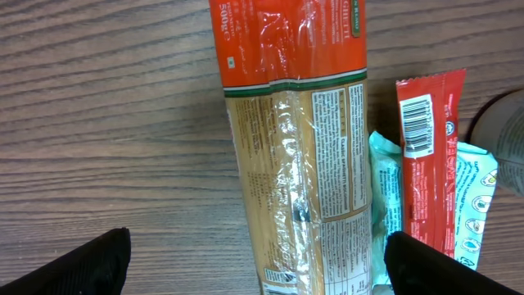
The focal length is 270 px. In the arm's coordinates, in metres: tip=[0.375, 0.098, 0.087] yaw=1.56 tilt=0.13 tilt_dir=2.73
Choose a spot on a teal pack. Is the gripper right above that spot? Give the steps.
Teal pack: at (476, 160)
Spot straight below the gripper: (254, 174)
Offset right in the picture ≈ 0.128 m
Offset up in the picture ≈ 0.009 m
Picture right, in the arm's axes = (cos(yaw), sin(yaw)) = (cos(1.56), sin(1.56)) = (0.011, 1.000)
Picture up, in the arm's axes = (-sin(yaw), cos(yaw)) = (-1.000, 0.011)
Move = offset right · picture right + offset up · picture up = 0.128 · (0.011, 1.000) + 0.009 · (-1.000, 0.011) = (-0.008, 0.128) m
New position = tip + move = (0.375, 0.098) + (-0.008, 0.128) = (0.367, 0.226) m
Length of the move = √((-0.008)² + 0.128²) = 0.128 m
Lined up (within 0.02 m)? 0.128 ≥ 0.02, so no
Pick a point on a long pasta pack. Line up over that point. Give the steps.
Long pasta pack: at (290, 42)
Spot straight below the gripper: (254, 174)
Offset right in the picture ≈ 0.017 m
Offset up in the picture ≈ 0.071 m
Picture right, in the arm's axes = (cos(yaw), sin(yaw)) = (cos(1.56), sin(1.56)) = (0.011, 1.000)
Picture up, in the arm's axes = (-sin(yaw), cos(yaw)) = (-1.000, 0.011)
Move = offset right · picture right + offset up · picture up = 0.017 · (0.011, 1.000) + 0.071 · (-1.000, 0.011) = (-0.071, 0.018) m
New position = tip + move = (0.375, 0.098) + (-0.071, 0.018) = (0.304, 0.116) m
Length of the move = √((-0.071)² + 0.018²) = 0.073 m
Lined up already (within 0.02 m)? 0.073 ≥ 0.02, so no
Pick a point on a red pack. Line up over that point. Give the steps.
Red pack: at (428, 94)
Spot straight below the gripper: (254, 174)
Offset right in the picture ≈ 0.086 m
Offset up in the picture ≈ 0.047 m
Picture right, in the arm's axes = (cos(yaw), sin(yaw)) = (cos(1.56), sin(1.56)) = (0.011, 1.000)
Picture up, in the arm's axes = (-sin(yaw), cos(yaw)) = (-1.000, 0.011)
Move = offset right · picture right + offset up · picture up = 0.086 · (0.011, 1.000) + 0.047 · (-1.000, 0.011) = (-0.046, 0.087) m
New position = tip + move = (0.375, 0.098) + (-0.046, 0.087) = (0.329, 0.185) m
Length of the move = √((-0.046)² + 0.087²) = 0.098 m
Lined up already (within 0.02 m)? 0.098 ≥ 0.02, so no
